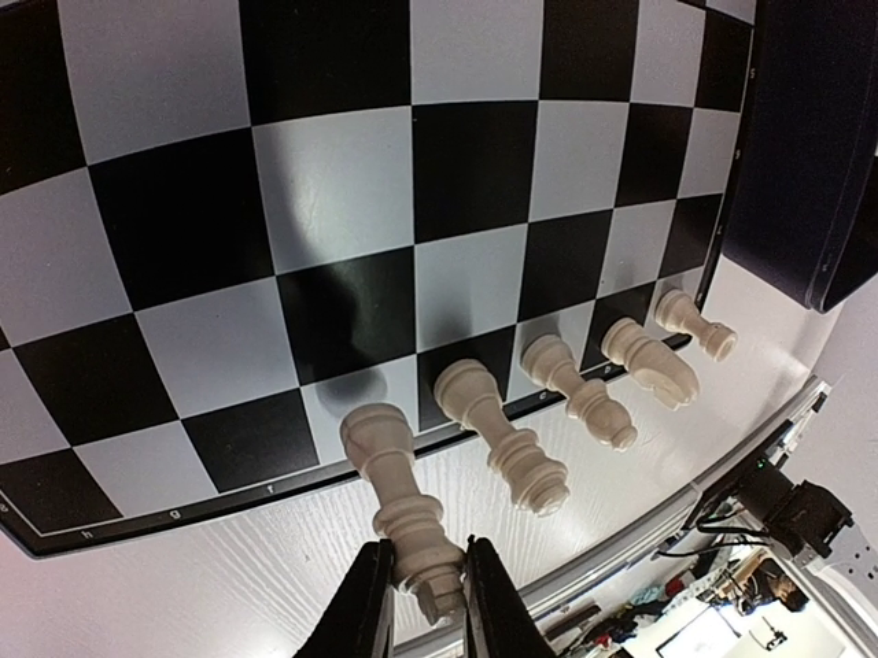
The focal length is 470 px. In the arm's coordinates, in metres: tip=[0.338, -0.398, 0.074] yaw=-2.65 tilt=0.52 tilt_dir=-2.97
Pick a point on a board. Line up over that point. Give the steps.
Board: pixel (279, 209)
Where the gripper would land: (371, 473)
Gap right in the picture ≈ -0.008 m
Gap up in the picture ≈ 0.066 m
Picture right, in the arm's axes = (cos(yaw), sin(yaw)) = (cos(-2.65), sin(-2.65)) = (-0.882, -0.472)
Picture up, in the arm's axes = (-sin(yaw), cos(yaw)) = (0.472, -0.882)
Move = gap right × picture right + gap up × picture up = -0.008 × (-0.882, -0.472) + 0.066 × (0.472, -0.882) = (0.038, -0.054) m
Goal = tip + move = (0.338, -0.398) + (0.038, -0.054) = (0.376, -0.452) m
Length of the move = √(0.038² + (-0.054)²) = 0.066 m
Lined up already (within 0.02 m)? 0.066 ≥ 0.02, so no
